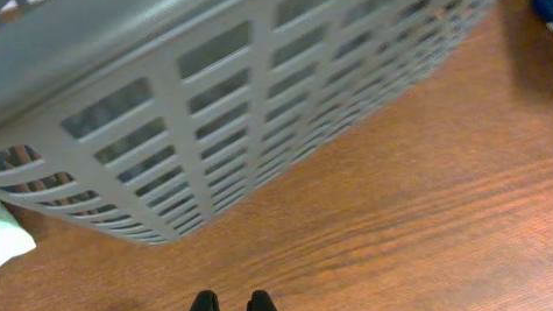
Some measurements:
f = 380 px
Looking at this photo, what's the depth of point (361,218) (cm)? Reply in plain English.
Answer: Point (361,218) has a depth from the camera of 34.0 centimetres.
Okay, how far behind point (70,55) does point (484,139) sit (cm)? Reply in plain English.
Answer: From the viewpoint, point (484,139) is farther than point (70,55) by approximately 30.8 centimetres.
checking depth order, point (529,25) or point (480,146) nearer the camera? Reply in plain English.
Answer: Comparing how far point (529,25) and point (480,146) are from the camera, the nearer is point (480,146).
